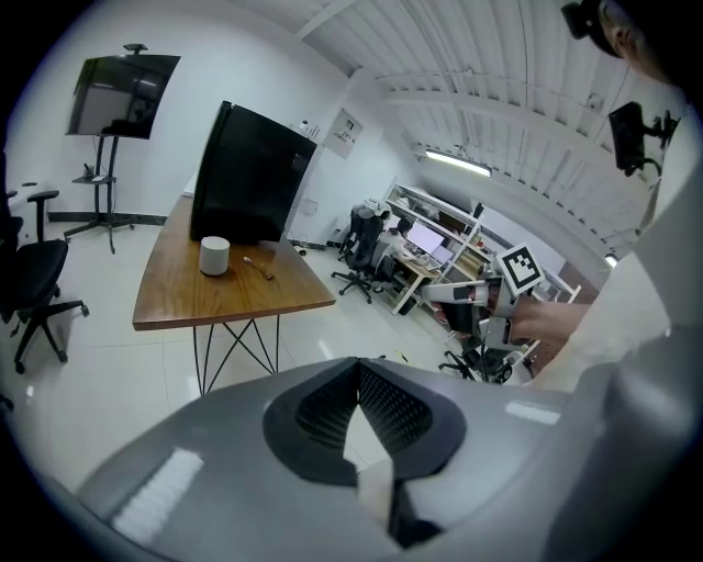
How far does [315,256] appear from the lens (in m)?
2.727

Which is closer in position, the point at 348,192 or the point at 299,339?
the point at 299,339

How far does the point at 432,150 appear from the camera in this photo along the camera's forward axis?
234.0 cm

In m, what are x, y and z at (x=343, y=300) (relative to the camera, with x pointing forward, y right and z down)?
(2.025, -0.141, 0.262)

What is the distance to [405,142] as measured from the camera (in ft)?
9.012

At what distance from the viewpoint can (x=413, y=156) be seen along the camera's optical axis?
317.4 cm

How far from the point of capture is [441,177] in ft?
11.136

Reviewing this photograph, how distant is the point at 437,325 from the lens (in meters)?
2.740

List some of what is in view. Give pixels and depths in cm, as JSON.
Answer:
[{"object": "container", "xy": [214, 256], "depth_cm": 37.9}]

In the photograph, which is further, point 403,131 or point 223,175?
point 403,131

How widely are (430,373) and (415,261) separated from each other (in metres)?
2.383

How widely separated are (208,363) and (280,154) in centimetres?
113.0

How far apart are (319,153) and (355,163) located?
3.145ft

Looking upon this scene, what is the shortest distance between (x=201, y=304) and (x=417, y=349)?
2.104 m

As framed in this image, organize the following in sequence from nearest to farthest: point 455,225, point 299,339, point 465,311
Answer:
point 465,311 → point 299,339 → point 455,225

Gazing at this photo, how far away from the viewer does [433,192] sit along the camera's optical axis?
4.067 m

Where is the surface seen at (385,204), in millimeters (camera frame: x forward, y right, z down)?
(1731, 334, -823)

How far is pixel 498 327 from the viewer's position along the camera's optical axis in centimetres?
19.7
